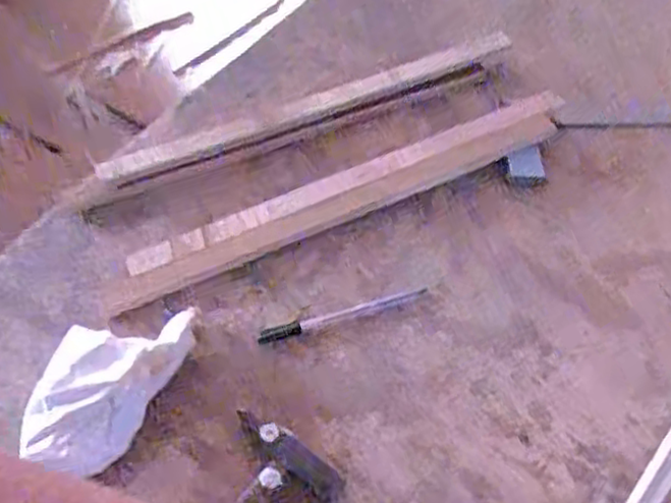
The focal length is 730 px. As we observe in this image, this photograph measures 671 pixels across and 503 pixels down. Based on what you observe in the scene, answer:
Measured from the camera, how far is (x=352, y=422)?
602mm

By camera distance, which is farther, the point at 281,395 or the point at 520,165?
the point at 520,165

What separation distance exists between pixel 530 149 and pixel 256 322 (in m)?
0.35

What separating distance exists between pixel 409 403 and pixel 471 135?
0.31 m

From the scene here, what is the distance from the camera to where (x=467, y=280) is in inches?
26.32

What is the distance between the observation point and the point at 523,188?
2.456 ft

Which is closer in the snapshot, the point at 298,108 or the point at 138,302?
the point at 138,302

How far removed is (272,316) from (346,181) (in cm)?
16.0

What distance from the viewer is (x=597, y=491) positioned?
1.799 feet

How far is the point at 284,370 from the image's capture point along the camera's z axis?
630 mm

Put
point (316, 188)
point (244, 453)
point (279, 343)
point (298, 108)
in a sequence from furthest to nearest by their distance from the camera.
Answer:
point (298, 108)
point (316, 188)
point (279, 343)
point (244, 453)

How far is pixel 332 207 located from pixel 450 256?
124 millimetres

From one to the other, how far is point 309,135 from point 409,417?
349 mm

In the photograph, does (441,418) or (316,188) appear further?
(316,188)

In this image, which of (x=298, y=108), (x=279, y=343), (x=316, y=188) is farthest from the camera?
(x=298, y=108)

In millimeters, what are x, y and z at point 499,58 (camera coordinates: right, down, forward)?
(190, -223, 839)

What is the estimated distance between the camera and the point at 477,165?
0.75 metres

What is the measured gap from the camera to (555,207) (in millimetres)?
740

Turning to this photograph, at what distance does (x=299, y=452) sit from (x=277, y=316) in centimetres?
13.5

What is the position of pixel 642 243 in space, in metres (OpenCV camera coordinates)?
(0.303, -0.008, 0.708)

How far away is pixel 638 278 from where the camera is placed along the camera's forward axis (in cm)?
68.7

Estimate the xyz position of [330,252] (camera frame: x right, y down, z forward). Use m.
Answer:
(-0.005, 0.000, 0.692)

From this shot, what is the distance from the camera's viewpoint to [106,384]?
0.58 m
